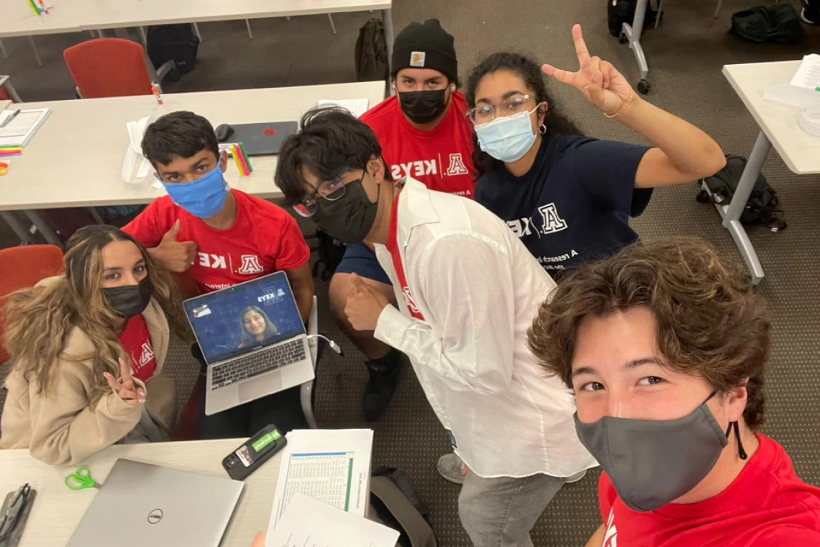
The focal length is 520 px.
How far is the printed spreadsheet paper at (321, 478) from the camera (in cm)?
135.5
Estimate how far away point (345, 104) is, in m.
2.545
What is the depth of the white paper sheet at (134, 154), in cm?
240.4
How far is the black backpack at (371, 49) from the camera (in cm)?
317.2
